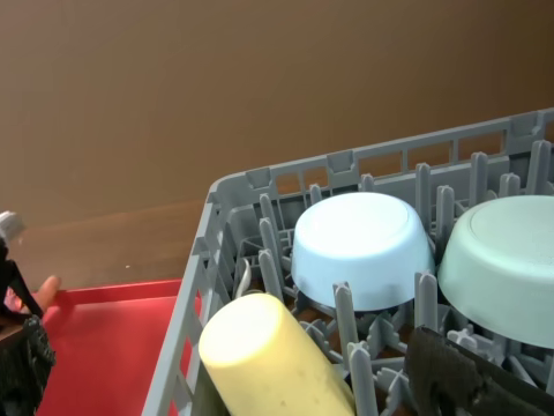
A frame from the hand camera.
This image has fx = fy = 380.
how to center the jaws on the cup at (x=267, y=353)? left or right, up or down, how much
Roughly is fine.
Right: 20 millimetres, then down: 82 millimetres
